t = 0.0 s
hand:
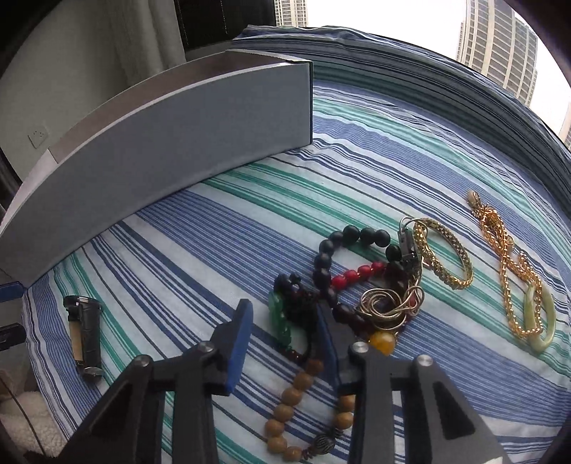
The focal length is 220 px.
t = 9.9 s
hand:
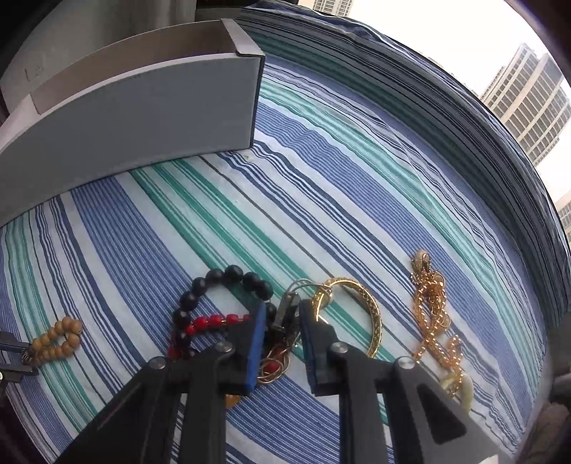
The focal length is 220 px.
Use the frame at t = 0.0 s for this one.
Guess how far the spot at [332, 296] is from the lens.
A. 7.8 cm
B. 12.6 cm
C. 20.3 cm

B

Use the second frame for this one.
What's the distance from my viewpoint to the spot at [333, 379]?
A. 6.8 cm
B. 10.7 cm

A

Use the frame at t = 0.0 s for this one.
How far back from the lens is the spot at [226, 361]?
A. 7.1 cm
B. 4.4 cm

A

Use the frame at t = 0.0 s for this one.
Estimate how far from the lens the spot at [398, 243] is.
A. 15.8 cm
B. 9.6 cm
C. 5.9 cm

A

